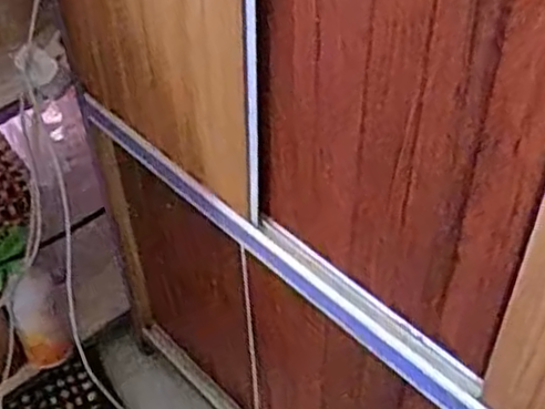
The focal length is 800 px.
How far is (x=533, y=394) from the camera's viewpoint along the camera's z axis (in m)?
0.521

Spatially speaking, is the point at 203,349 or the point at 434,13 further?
the point at 203,349

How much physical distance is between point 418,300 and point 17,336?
60.0cm

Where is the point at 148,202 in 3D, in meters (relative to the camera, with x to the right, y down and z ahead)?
(-0.159, -0.003, 1.020)

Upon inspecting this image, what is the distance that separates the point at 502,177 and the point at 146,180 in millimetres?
603

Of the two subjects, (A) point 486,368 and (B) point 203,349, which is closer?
(A) point 486,368

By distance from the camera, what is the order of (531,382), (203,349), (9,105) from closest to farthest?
1. (531,382)
2. (9,105)
3. (203,349)

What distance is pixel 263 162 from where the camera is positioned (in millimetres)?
647

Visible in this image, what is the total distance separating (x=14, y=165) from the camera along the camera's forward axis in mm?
949

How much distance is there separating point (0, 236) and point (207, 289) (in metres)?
0.285

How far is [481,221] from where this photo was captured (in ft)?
1.662

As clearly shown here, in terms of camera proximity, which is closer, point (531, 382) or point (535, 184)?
point (535, 184)

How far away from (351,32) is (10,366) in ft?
2.367

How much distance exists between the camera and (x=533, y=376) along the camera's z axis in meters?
0.511

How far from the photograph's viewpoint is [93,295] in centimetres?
108.7

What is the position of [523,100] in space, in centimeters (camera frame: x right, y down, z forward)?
(12.8, -5.3, 42.9)

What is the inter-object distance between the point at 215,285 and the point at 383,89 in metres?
0.594

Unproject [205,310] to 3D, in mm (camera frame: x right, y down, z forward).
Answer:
(-91, 144, 1073)

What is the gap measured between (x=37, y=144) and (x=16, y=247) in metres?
0.151

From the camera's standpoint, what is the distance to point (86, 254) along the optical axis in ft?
3.475

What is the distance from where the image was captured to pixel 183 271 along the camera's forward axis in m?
1.059

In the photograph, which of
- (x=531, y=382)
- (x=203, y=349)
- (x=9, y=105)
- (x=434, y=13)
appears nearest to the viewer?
(x=434, y=13)

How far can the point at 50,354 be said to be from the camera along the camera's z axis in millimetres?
1044
